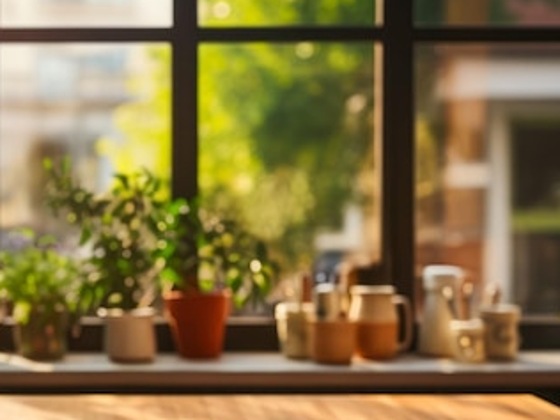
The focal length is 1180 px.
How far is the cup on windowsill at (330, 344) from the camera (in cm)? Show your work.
Edges: (338, 319), (337, 365)
Actual size ≈ 12.7 cm
Size in pixels = √((338 - 337)² + (365 - 319)²) = 46 px
Distance from the camera = focal length · actual size / size in pixels = 1180 · 12.7 / 46 = 325.8 cm
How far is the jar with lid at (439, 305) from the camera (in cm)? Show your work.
Edges: (444, 265), (438, 357)
Actual size ≈ 27.5 cm
Size in pixels = √((444 - 438)² + (357 - 265)²) = 92 px
Distance from the camera = focal length · actual size / size in pixels = 1180 · 27.5 / 92 = 352.7 cm
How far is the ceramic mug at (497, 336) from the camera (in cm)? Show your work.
Edges: (499, 303), (499, 361)
Actual size ≈ 16.6 cm
Size in pixels = 361 - 303 = 58 px
Distance from the camera = focal length · actual size / size in pixels = 1180 · 16.6 / 58 = 337.7 cm
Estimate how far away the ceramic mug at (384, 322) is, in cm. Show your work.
Edges: (381, 284), (381, 360)
Actual size ≈ 21.6 cm
Size in pixels = 360 - 284 = 76 px
Distance from the camera = focal length · actual size / size in pixels = 1180 · 21.6 / 76 = 335.4 cm
